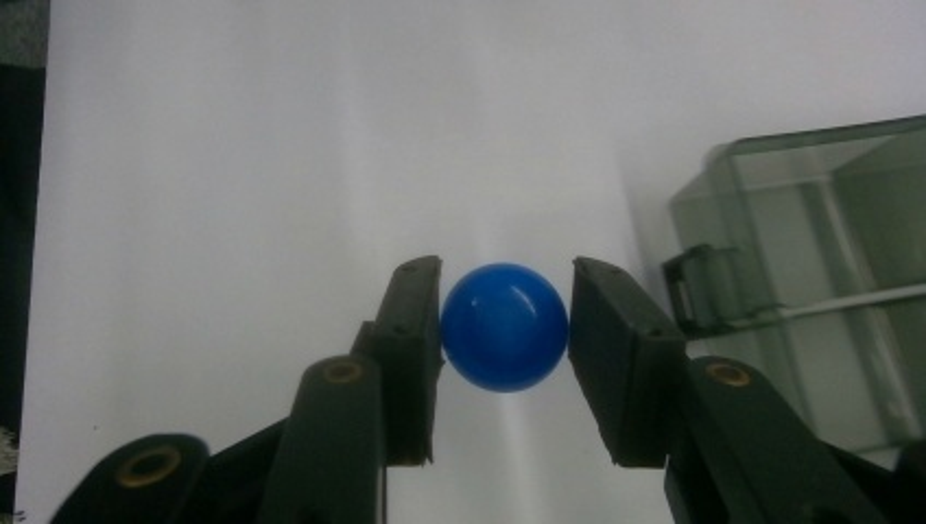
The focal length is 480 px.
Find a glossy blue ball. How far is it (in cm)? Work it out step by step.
Pixel: (503, 319)
Endpoints: (504, 265), (504, 389)
Apparent span = 389 - 265 = 124 px
Real span ≈ 2.3 cm
Distance from the camera = focal length * real span / apparent span = 480 * 2.3 / 124 = 8.9 cm
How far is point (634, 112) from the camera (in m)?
0.180
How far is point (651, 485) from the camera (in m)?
0.148
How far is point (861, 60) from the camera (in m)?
0.191
